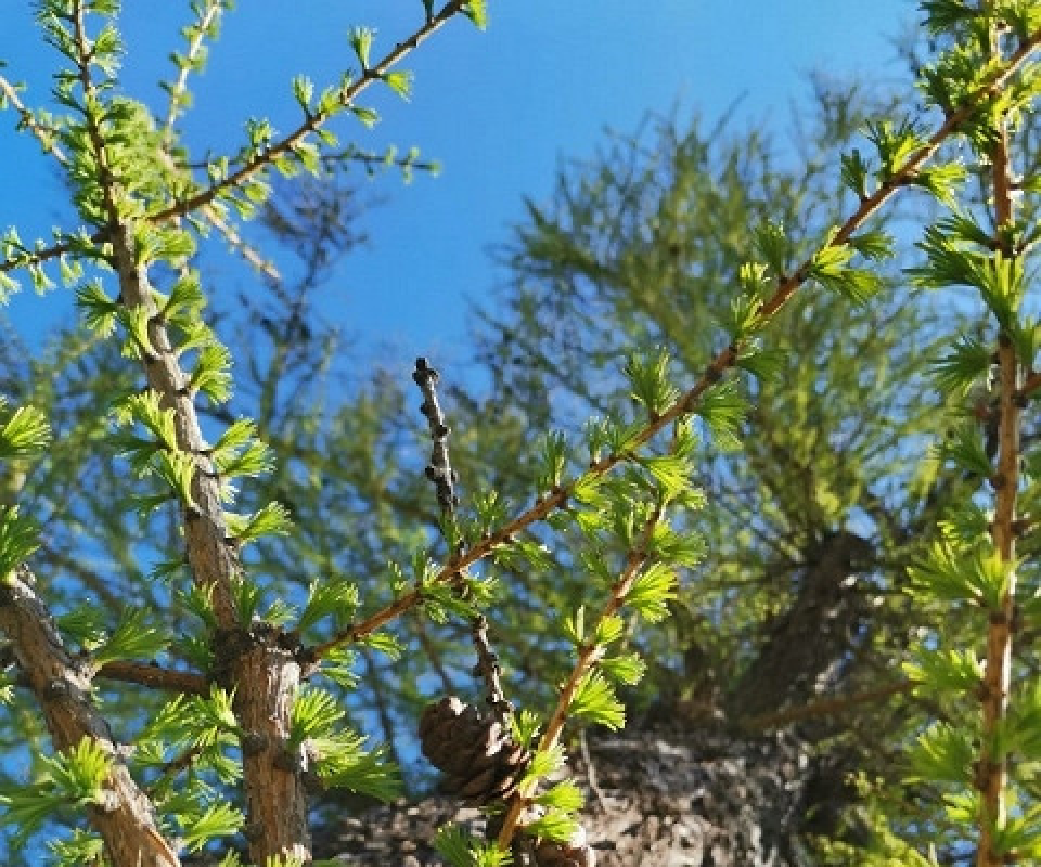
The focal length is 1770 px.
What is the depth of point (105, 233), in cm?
53.1
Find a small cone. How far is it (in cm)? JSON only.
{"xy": [471, 751], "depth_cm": 42.1}
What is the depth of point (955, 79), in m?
0.423
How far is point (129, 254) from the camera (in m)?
0.518
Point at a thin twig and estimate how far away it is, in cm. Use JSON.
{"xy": [447, 514], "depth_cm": 44.5}
